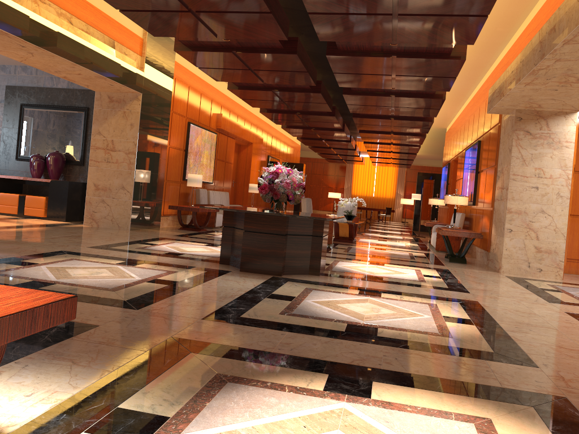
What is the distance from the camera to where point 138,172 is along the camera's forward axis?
1009 centimetres

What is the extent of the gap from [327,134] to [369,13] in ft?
37.5

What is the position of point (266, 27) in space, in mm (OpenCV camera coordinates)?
(-328, -2370, 6997)

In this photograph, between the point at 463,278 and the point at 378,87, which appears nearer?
the point at 463,278

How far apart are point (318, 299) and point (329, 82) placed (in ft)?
32.3

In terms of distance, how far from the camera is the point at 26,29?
6782 millimetres

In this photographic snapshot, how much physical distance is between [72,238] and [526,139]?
7495 mm

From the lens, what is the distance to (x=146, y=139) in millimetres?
10280

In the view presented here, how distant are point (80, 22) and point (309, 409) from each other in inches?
303

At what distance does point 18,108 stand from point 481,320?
11.3 metres

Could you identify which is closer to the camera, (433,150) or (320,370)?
(320,370)

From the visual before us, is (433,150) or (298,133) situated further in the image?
(433,150)

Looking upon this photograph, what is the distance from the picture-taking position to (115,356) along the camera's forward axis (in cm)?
271

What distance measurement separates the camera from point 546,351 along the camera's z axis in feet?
11.9

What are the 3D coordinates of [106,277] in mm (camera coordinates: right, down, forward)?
(-1789, 791, 4901)

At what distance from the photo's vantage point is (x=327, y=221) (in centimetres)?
650

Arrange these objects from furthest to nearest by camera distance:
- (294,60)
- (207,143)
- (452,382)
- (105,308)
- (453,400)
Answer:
(207,143), (294,60), (105,308), (452,382), (453,400)

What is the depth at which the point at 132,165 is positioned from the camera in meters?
9.98

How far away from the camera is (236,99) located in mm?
16081

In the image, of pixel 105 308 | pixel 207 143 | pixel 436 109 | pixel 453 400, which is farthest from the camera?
pixel 207 143

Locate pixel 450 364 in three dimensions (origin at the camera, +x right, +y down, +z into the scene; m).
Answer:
(1.00, 1.04, 3.11)

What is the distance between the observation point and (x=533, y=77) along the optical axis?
20.8 ft

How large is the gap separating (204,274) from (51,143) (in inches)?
304
